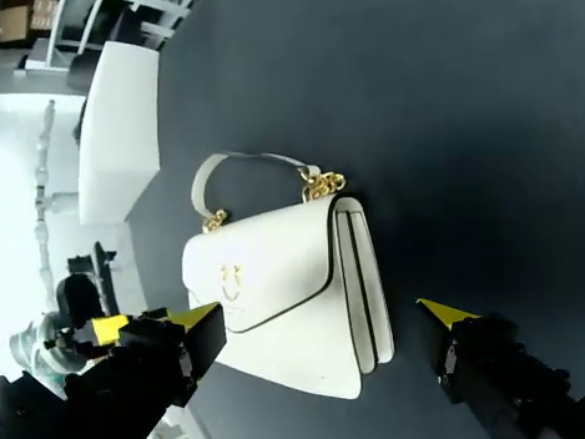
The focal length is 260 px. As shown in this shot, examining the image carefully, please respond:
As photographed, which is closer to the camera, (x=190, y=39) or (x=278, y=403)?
(x=278, y=403)

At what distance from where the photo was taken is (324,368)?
152mm

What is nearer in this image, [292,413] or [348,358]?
[348,358]

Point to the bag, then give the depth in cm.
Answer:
(278,283), 17.1 cm

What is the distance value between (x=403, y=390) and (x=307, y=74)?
292mm

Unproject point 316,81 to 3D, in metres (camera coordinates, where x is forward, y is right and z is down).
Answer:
(0.210, 0.019, -0.121)

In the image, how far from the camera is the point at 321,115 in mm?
209

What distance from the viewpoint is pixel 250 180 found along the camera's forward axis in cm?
27.1

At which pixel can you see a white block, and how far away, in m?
(117, 127), 0.390 m

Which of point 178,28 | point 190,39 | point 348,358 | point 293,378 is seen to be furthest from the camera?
point 178,28

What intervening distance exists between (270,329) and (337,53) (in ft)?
0.756

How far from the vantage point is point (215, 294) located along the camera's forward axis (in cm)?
22.3

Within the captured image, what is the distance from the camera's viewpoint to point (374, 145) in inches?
7.11

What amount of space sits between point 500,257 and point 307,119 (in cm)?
18.7

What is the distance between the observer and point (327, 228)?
14.9 centimetres

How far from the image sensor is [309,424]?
0.814 feet

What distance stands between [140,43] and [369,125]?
193.9 centimetres

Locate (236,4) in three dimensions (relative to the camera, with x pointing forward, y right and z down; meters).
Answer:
(0.288, -0.093, -0.313)

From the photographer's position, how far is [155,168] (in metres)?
0.441
